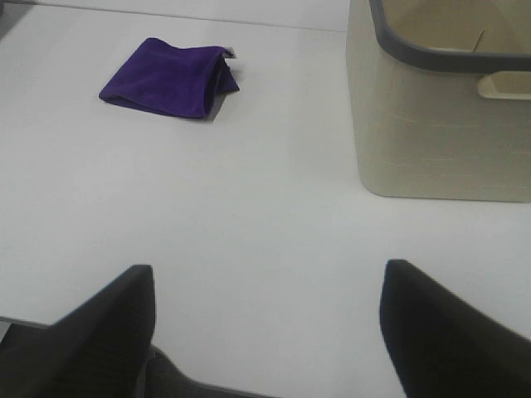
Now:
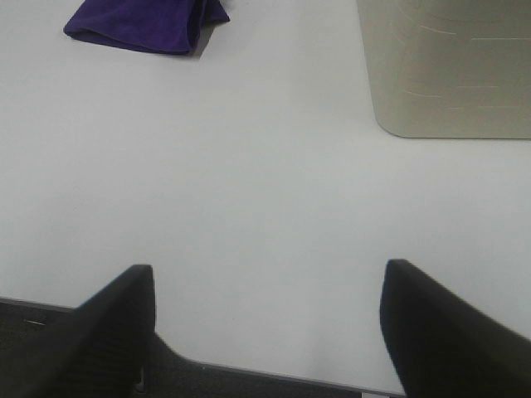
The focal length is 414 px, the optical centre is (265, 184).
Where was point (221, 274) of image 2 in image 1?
[224, 309]
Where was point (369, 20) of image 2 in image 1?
[355, 97]
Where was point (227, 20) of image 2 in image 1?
[237, 90]
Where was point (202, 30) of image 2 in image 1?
[215, 98]
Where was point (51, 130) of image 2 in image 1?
[85, 181]
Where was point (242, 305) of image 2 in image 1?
[240, 336]
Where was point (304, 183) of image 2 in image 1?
[296, 233]
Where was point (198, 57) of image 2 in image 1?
[212, 121]
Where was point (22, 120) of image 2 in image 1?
[62, 172]
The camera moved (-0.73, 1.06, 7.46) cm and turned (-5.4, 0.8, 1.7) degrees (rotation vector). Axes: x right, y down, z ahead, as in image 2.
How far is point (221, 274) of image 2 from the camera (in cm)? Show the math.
Match in image 1: (224, 309)
Lens distortion: small
With the camera's turn undone = (224, 309) rotated by (5.4, -0.8, -1.7) degrees = (222, 269)
Disparity in y = 269 − 274 = -5 px, too small to triangulate
Estimated depth ≈ 34.4 cm
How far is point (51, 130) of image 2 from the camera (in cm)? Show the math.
Match in image 1: (85, 181)
Lens distortion: small
With the camera's turn undone = (85, 181) rotated by (5.4, -0.8, -1.7) degrees = (77, 147)
Disparity in x = 77 − 51 = 26 px
Pixels from centre = 77 − 265 = -188 px
Depth = (focal length × move right − pixels from centre × move ahead) ÷ disparity = (414 × (-0.73) − (-188) × 7.46) ÷ 26 = (-302.22 − (-1402.48)) ÷ 26 = 1100.26 ÷ 26 = 42.3 cm
